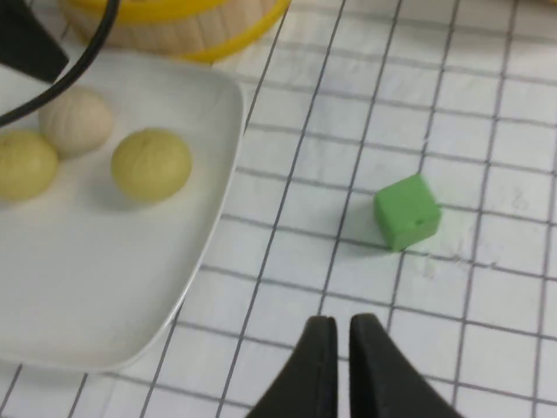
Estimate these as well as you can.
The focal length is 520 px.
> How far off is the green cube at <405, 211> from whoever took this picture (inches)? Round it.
13 in.
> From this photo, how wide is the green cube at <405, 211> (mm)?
42 mm.
